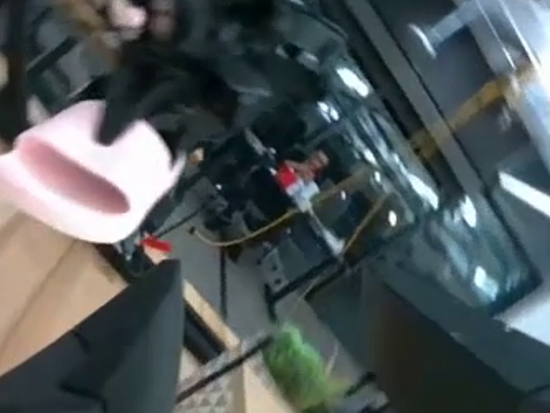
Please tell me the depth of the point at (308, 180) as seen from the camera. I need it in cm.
443
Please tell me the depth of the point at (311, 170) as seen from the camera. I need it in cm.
442
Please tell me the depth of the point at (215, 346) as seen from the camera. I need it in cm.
80
